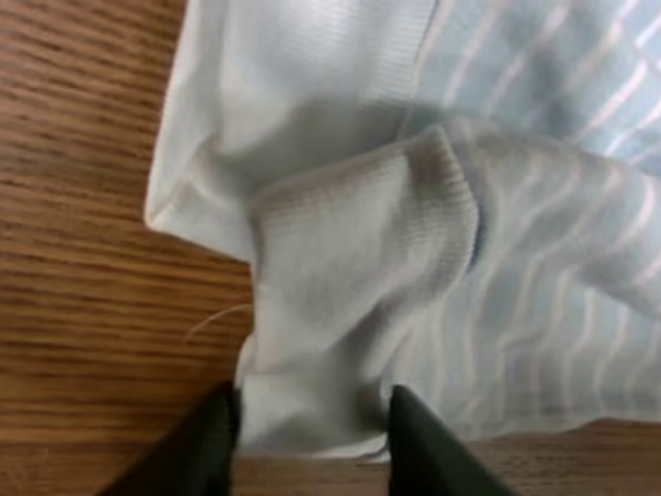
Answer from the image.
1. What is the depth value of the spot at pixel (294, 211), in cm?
7.9cm or so.
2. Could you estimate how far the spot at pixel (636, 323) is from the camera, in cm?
The depth is 12.6cm.
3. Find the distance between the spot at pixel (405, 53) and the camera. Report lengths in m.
About 0.080m from the camera.
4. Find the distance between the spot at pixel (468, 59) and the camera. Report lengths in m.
0.085m.
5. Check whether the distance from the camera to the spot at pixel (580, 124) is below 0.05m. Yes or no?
No.
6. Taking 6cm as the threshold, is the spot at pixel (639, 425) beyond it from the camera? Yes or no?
Yes.
